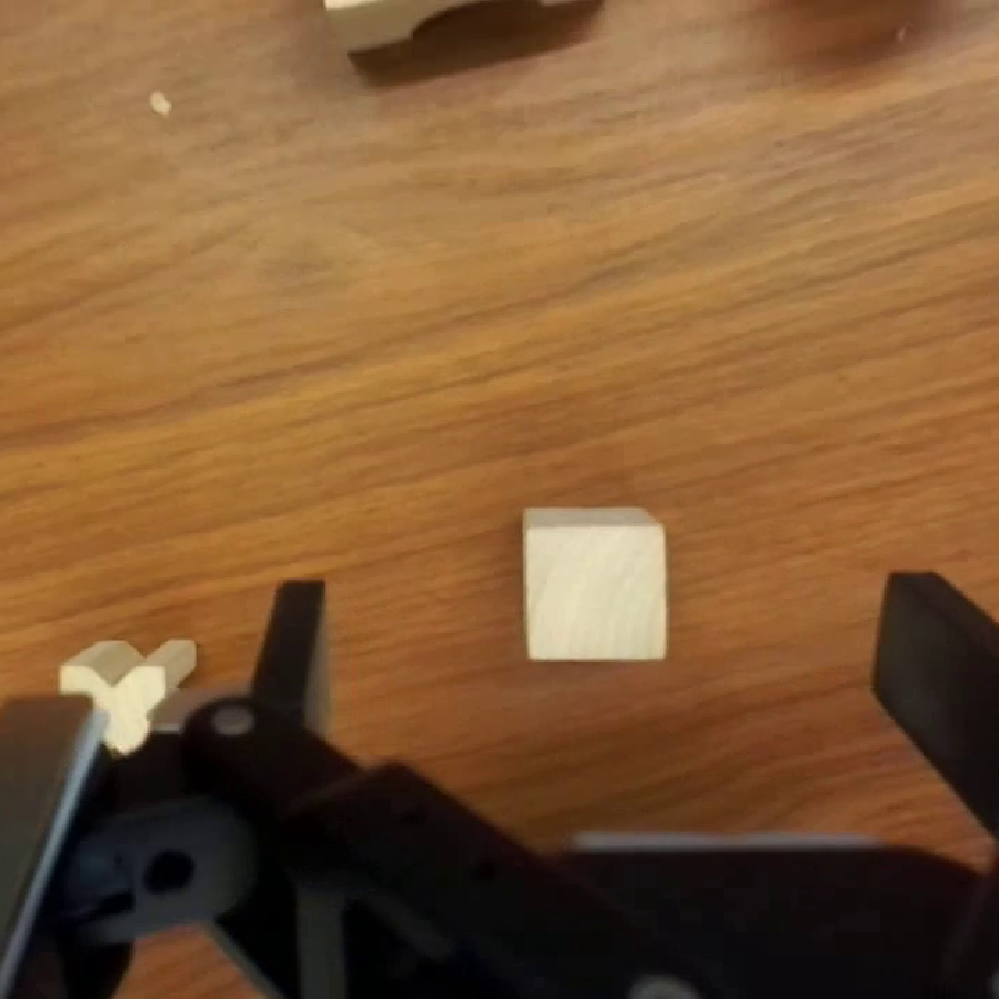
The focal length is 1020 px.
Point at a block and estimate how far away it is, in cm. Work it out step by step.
Pixel: (593, 550)
Edges: (525, 584), (665, 584)
Apparent size = 665 - 525 = 140 px
Physical size ≈ 2.9 cm
Depth = focal length × physical size / apparent size = 1020 × 2.9 / 140 = 21.1 cm
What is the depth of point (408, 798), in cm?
9.4
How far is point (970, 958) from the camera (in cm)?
7.4
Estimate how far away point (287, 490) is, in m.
0.24
